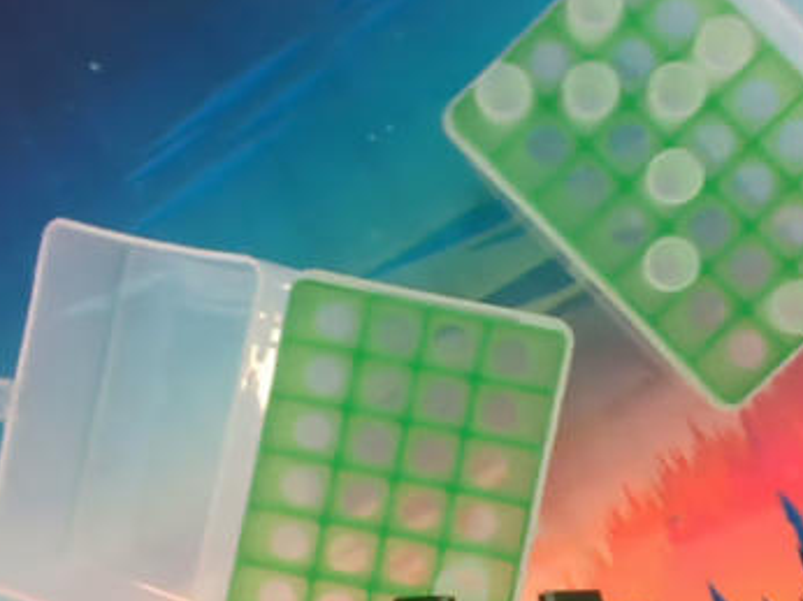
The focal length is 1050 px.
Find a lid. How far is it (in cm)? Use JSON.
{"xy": [126, 409], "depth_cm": 44.7}
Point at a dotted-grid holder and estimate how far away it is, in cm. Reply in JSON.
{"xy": [648, 131], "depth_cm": 30.5}
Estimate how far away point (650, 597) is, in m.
0.441
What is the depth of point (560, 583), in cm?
44.2
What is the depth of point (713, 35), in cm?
29.6
